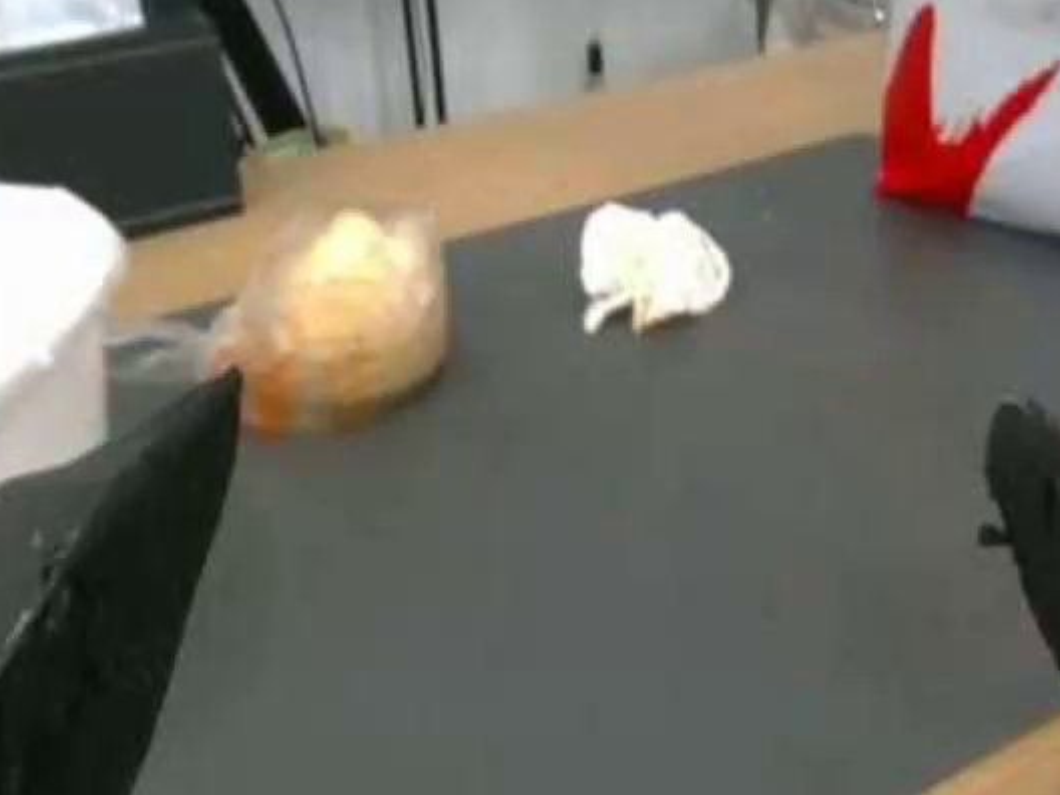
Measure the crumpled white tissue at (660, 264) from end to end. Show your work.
Physical size ≈ 7.0 cm
Endpoints: (578, 268), (729, 262)
Size in the image = sqrt((729 - 578)^2 + (268 - 262)^2) = 151 px
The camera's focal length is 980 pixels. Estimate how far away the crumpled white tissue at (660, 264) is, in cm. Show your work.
Distance from the camera = focal length * physical size / size in the image = 980 * 7.0 / 151 = 45.4 cm
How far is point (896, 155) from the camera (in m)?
0.534
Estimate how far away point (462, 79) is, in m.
3.441
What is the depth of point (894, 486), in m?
0.324
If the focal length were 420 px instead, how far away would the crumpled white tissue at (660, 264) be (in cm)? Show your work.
Distance from the camera = focal length * physical size / size in the image = 420 * 7.0 / 151 = 19.5 cm
